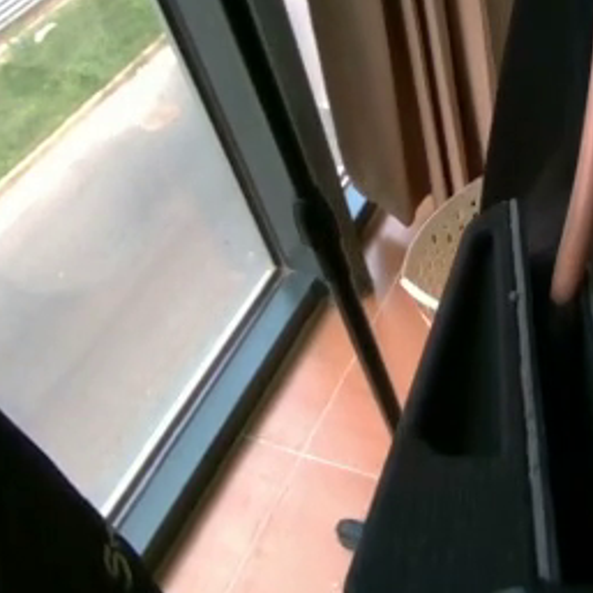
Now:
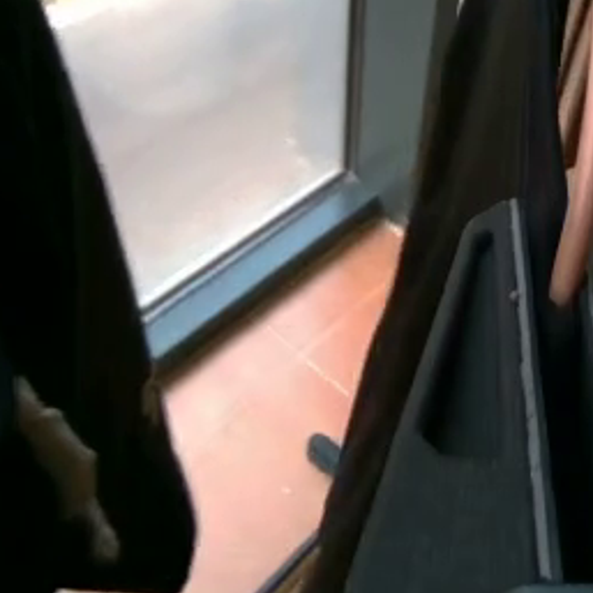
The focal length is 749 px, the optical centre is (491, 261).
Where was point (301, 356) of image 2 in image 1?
[302, 454]
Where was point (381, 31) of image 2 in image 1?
[245, 133]
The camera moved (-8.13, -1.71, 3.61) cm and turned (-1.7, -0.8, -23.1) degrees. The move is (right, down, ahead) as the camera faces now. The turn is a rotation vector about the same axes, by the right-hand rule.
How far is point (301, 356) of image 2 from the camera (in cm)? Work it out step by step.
Match in image 1: (302, 454)
Lens distortion: small
Without the rotation = (302, 454) rotated by (1.7, 0.8, 23.1) degrees = (258, 344)
Disparity in x = 258 - 301 = -43 px
Pixels from centre = 258 - 491 = -233 px
Depth = (focal length × move right - pixels from centre × move ahead) / disparity = (749 × (-8.13) - (-233) × 3.61) / (-43) = (-6089.37 - (-841.13)) / (-43) = -5248.24 / (-43) = 122.1 cm
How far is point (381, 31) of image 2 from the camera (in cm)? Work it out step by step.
Match in image 1: (245, 133)
Lens distortion: small
Without the rotation = (245, 133) rotated by (1.7, 0.8, 23.1) degrees = (329, 26)
Disparity in x = 329 - 381 = -52 px
Pixels from centre = 329 - 491 = -162 px
Depth = (focal length × move right - pixels from centre × move ahead) / disparity = (749 × (-8.13) - (-162) × 3.61) / (-52) = (-6089.37 - (-584.82)) / (-52) = -5504.55 / (-52) = 105.9 cm
